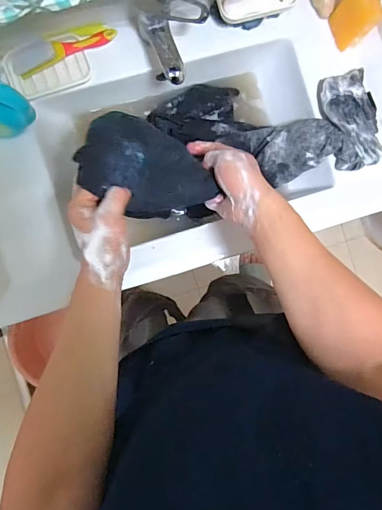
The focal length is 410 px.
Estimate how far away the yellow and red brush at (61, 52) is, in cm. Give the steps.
Edges: (14, 71), (113, 28)
True span parallel to the image plane: about 17.7 cm
Apparent span = sqrt((113 - 14)^2 + (71 - 28)^2) = 108 px
Distance = focal length * true span / apparent span = 410 * 17.7 / 108 = 67.2 cm
